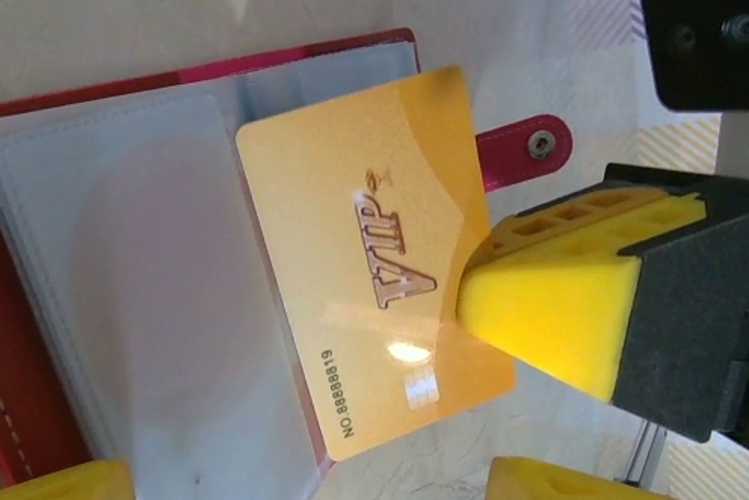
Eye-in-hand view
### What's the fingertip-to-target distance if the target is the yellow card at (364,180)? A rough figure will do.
3 in

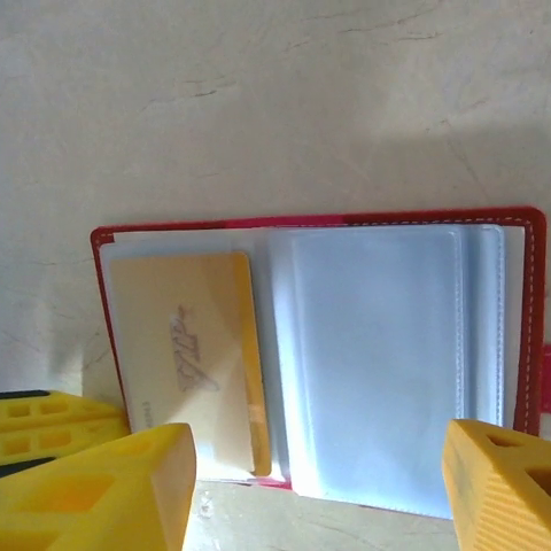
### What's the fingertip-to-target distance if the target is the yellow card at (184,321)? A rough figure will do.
3 in

